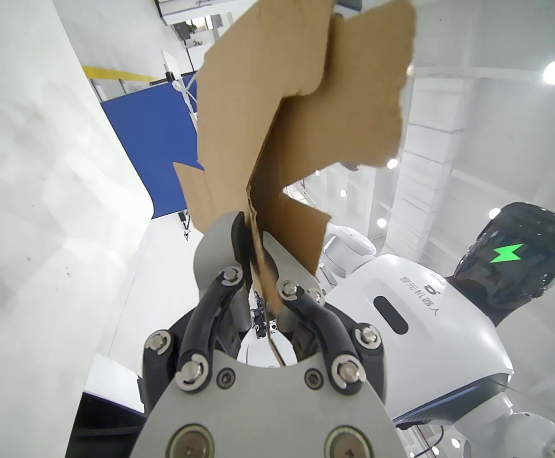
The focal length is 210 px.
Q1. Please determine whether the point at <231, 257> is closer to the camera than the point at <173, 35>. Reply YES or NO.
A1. YES

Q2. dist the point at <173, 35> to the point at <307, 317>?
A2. ~8643 mm

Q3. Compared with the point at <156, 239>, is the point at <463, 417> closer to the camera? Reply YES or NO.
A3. YES

